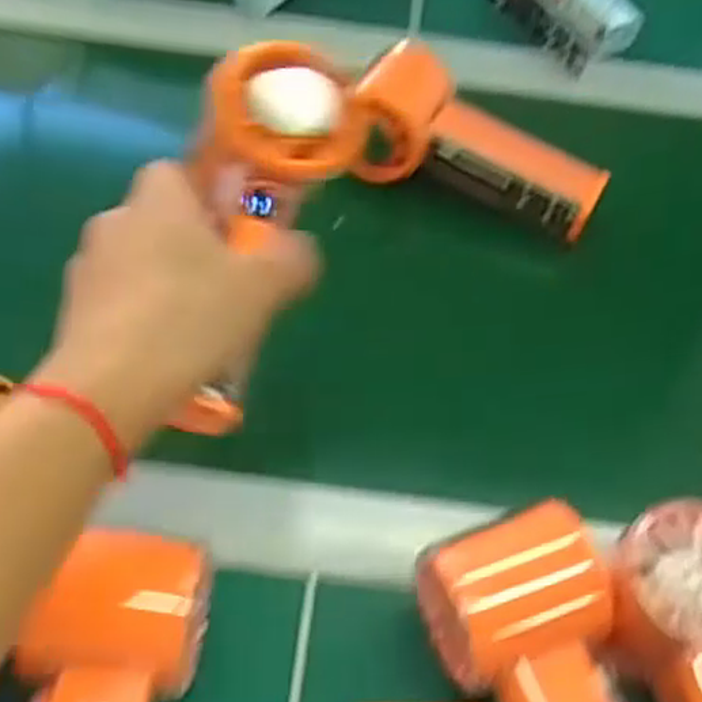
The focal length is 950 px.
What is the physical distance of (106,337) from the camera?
0.288 meters

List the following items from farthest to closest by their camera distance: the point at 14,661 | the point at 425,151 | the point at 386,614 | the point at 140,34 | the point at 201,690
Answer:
the point at 140,34, the point at 425,151, the point at 386,614, the point at 201,690, the point at 14,661

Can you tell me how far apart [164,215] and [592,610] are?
209mm

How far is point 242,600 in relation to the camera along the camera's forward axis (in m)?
0.383

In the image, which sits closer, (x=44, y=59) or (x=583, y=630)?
(x=583, y=630)

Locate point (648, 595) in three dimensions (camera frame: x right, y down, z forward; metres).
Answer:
(0.108, 0.089, 0.345)

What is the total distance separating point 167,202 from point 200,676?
0.177 m

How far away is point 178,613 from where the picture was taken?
33.0cm

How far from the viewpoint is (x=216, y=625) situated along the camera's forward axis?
0.375 meters

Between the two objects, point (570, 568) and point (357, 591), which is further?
point (357, 591)

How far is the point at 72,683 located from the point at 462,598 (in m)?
0.137

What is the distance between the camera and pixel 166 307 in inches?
11.75

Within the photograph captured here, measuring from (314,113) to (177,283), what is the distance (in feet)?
0.355

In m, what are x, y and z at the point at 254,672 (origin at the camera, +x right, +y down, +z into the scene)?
(-0.037, 0.124, 0.368)

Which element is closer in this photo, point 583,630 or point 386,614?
point 583,630

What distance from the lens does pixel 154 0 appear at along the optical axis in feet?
2.053

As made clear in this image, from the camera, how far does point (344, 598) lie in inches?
15.52

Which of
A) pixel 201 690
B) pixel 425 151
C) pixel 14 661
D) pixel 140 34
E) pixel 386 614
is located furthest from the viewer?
pixel 140 34

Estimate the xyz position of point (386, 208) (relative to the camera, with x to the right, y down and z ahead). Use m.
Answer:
(0.021, -0.084, 0.565)

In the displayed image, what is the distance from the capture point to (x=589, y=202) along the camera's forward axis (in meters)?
0.517

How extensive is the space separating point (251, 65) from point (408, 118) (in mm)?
159

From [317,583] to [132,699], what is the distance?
93 millimetres

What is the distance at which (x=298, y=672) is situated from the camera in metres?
0.373
